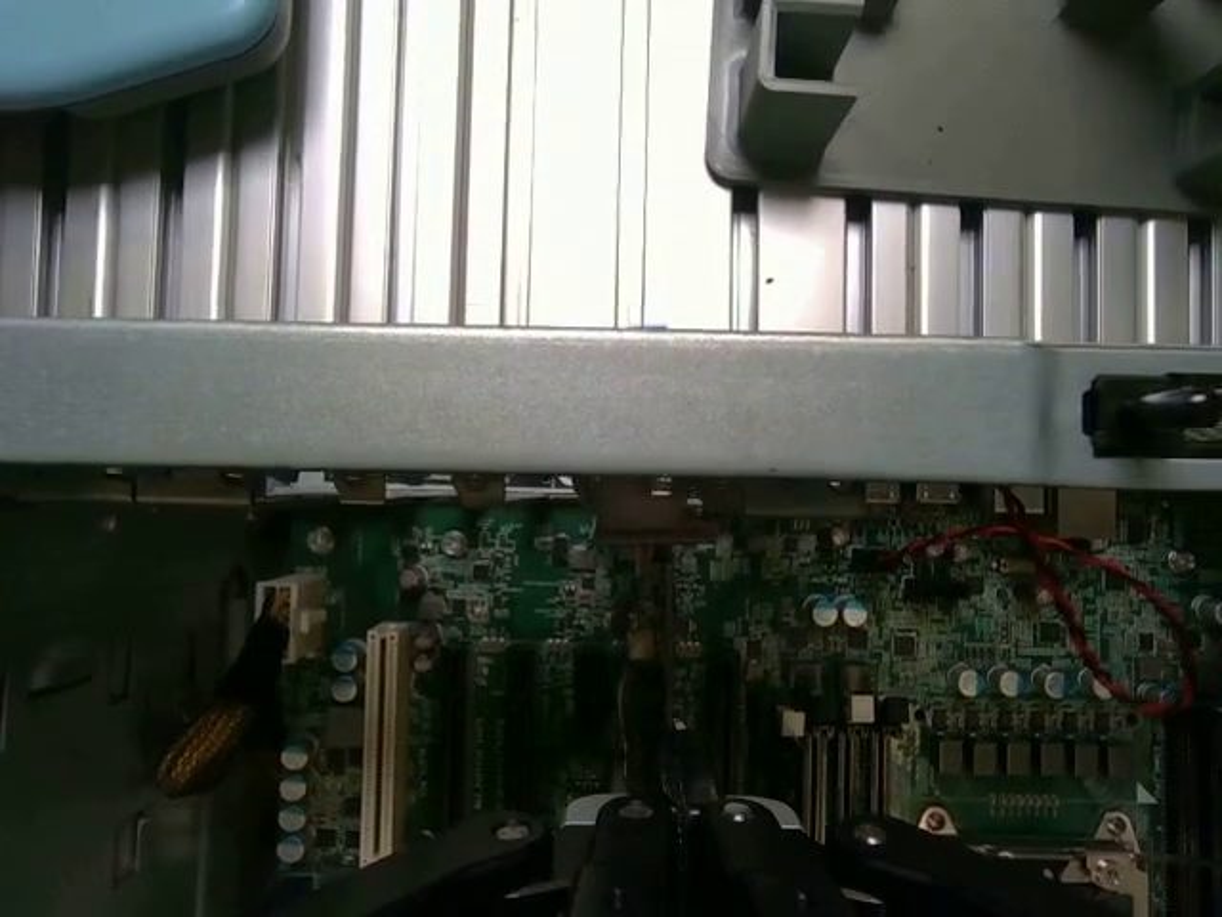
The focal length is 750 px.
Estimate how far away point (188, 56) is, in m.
0.22
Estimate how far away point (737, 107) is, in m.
0.26
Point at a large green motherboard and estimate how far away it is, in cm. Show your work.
Location: (919, 688)
Edge pixels: (285, 694), (1082, 666)
Apparent size = sqrt((1082 - 285)^2 + (694 - 666)^2) = 797 px
Real size ≈ 24.9 cm
Depth = focal length * real size / apparent size = 750 * 24.9 / 797 = 23.4 cm
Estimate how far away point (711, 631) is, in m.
0.23
